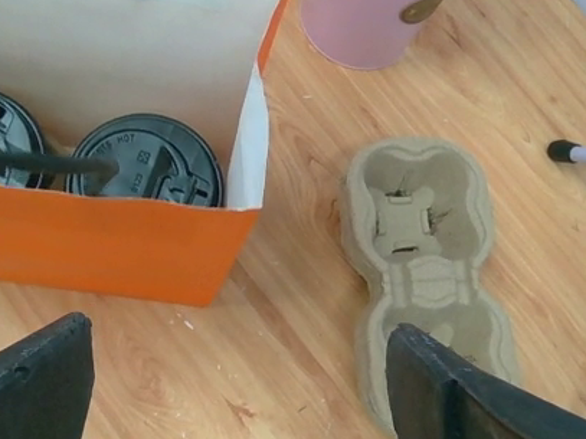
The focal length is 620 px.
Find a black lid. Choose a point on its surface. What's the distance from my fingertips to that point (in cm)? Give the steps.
Where the fingertips would meet: at (238, 329), depth: about 14.9 cm
Black lid: at (156, 148), depth: about 35.0 cm
Forward = object depth - fingertip depth = 35.0 - 14.9 = 20.1 cm
Right of the fingertips: about -5.4 cm
Down from the fingertips: about -7.7 cm
Straight-line distance = sqrt(forward^2 + right^2 + down^2) = sqrt(20.1^2 + (-5.4)^2 + (-7.7)^2) = 22.2 cm
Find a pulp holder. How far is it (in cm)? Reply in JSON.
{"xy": [415, 192], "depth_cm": 48.8}
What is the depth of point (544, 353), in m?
0.511
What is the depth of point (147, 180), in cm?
34.8
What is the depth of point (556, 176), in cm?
55.4
